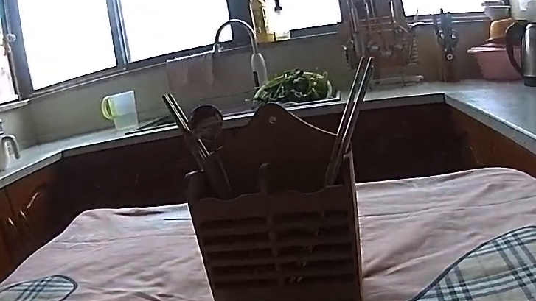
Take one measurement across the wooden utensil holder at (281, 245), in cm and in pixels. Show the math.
Actual size ≈ 14.4 cm
Edges: (199, 247), (358, 230)
Size in pixels = √((358 - 199)² + (247 - 230)²) = 160 px
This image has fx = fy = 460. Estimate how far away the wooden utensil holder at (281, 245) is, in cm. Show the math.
Distance = focal length × actual size / size in pixels = 460 × 14.4 / 160 = 41.4 cm
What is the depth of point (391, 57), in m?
1.68
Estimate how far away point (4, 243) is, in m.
1.29
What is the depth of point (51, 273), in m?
0.58
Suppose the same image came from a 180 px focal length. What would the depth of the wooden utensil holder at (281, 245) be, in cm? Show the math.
Distance = focal length × actual size / size in pixels = 180 × 14.4 / 160 = 16.2 cm
